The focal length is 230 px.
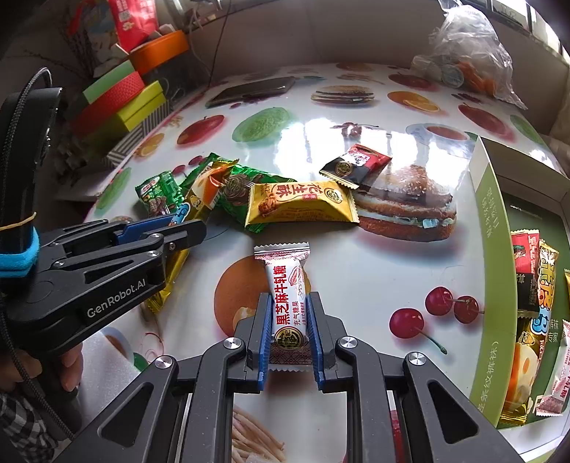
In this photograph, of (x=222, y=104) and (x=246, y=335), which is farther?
(x=222, y=104)

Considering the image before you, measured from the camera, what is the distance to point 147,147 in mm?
350

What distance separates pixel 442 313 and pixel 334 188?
0.12 metres

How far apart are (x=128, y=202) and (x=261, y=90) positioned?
0.930 ft

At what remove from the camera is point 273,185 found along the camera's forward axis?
0.16 meters

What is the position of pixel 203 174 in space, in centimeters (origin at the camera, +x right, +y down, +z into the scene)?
(-6.6, -4.7, 17.3)

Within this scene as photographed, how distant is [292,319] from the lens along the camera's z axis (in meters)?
0.11

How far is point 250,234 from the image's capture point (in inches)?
6.65

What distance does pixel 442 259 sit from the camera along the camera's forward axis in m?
0.12

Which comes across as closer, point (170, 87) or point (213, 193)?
point (213, 193)

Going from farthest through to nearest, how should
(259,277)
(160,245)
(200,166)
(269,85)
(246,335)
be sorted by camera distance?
(269,85), (200,166), (259,277), (160,245), (246,335)

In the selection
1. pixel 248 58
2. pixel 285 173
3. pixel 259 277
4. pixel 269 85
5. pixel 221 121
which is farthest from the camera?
pixel 248 58

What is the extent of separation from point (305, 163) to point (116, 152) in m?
0.43

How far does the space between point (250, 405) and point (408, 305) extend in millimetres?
109

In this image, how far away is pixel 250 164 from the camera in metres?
0.22

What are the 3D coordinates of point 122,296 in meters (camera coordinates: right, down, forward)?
(-0.068, 0.026, 0.074)

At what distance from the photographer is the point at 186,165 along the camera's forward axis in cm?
25.9

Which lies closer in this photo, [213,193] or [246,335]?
[246,335]

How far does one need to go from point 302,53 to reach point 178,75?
36.0 centimetres

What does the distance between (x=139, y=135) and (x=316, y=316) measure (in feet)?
1.77

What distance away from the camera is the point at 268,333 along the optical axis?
92mm

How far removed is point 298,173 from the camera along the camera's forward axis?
7.79 inches

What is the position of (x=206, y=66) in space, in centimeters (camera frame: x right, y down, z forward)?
(-22.7, -48.3, 49.9)
